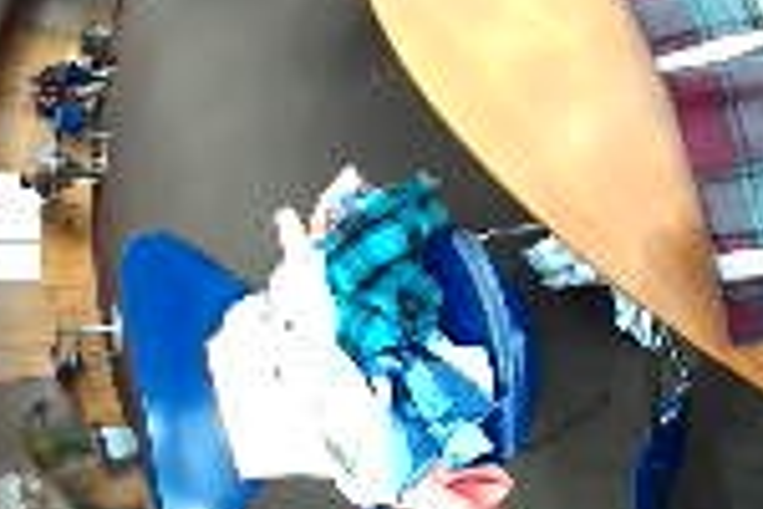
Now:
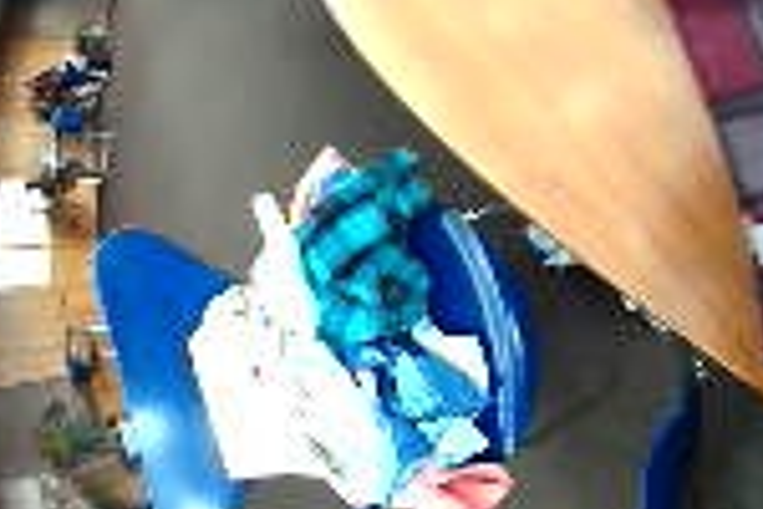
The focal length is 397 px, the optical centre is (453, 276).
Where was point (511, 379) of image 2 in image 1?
[513, 388]
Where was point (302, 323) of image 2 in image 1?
[323, 329]
